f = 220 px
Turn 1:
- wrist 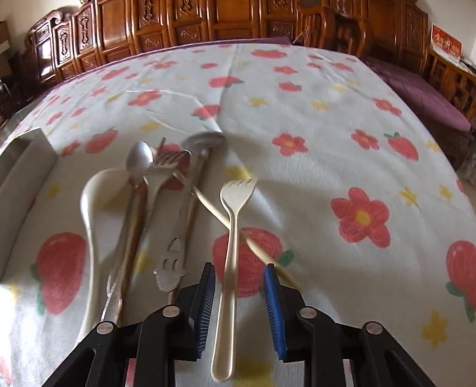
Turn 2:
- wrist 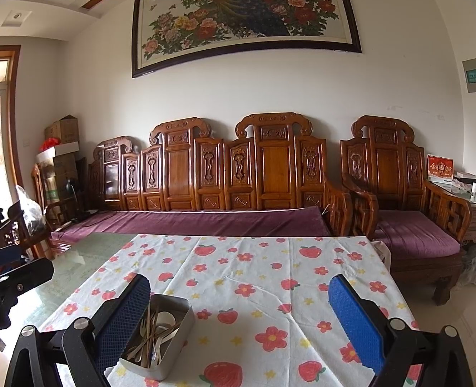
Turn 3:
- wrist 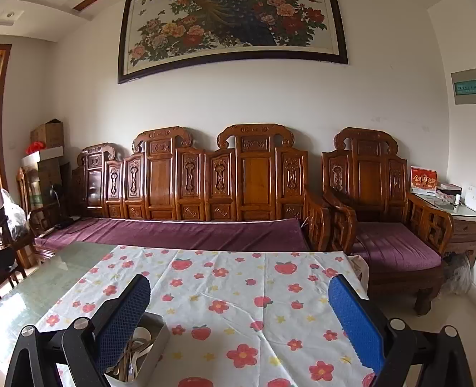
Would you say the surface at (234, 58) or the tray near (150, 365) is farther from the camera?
surface at (234, 58)

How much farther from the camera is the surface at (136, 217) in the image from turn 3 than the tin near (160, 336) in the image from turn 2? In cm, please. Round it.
122

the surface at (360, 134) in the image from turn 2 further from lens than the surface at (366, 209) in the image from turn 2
Yes.

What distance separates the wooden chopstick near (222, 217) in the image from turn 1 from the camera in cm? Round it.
16

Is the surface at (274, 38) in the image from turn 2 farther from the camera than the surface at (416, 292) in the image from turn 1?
Yes.

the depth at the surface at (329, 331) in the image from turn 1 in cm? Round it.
6

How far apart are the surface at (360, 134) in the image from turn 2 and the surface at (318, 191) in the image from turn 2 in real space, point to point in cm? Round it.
52

